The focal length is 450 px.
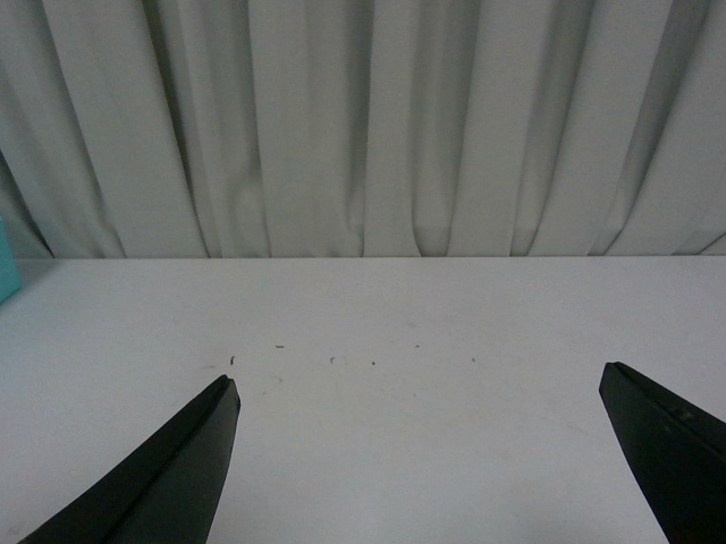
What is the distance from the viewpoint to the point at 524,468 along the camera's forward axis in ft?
1.235

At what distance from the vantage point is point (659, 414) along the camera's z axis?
0.081 meters

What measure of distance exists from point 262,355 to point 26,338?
294 millimetres

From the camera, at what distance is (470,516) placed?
34.2 cm

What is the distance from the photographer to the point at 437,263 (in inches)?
27.01

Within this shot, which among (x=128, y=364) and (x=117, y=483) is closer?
(x=117, y=483)

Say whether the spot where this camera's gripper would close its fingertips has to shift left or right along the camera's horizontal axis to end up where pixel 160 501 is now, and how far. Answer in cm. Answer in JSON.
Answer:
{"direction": "left", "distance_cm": 3.9}

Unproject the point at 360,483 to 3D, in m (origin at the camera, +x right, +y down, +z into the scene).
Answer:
(-0.003, 0.168, 0.366)

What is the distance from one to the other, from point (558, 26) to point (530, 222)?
0.241m

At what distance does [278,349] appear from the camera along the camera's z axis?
0.510 meters

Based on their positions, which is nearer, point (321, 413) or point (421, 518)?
point (421, 518)

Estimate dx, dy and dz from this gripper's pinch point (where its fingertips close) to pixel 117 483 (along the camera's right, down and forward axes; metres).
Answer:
(-0.046, 0.009, -0.031)

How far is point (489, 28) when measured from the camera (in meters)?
0.483

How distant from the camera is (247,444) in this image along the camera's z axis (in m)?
0.399

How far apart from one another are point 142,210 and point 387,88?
0.360 metres

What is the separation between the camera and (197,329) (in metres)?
0.547

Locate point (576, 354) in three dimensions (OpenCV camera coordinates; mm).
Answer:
(238, 86, 501)

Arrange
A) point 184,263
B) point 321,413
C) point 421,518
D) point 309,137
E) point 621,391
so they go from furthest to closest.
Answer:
point 184,263 > point 309,137 > point 321,413 > point 421,518 > point 621,391

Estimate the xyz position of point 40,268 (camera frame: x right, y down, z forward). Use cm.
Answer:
(-49.5, -1.4, 68.6)

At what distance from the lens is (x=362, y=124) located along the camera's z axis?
559mm

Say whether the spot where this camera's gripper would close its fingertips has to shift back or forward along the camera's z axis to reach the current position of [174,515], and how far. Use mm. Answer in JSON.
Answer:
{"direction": "back", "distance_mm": 27}

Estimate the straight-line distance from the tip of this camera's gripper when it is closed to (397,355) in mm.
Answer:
406

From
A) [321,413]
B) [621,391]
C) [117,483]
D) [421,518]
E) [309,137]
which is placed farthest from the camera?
[309,137]

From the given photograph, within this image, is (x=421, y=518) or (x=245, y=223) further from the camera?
(x=245, y=223)

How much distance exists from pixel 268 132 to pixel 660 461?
535 mm

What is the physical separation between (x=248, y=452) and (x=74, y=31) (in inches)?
18.27

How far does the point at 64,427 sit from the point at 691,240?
2.622 ft
